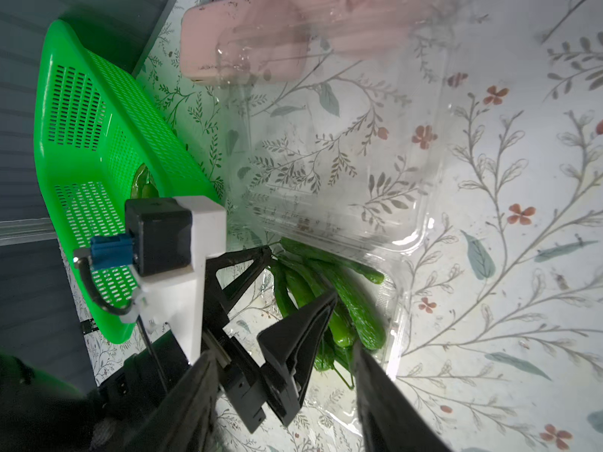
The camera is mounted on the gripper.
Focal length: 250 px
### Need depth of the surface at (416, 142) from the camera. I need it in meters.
Around 0.204 meters.

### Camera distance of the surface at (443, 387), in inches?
Around 8.4 inches.

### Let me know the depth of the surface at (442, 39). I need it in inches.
Around 7.4 inches.

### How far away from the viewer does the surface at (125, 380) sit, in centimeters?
Around 14.9 centimeters.

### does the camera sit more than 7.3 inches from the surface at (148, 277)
No.

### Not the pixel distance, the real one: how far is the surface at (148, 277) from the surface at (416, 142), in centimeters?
Around 20.5 centimeters.

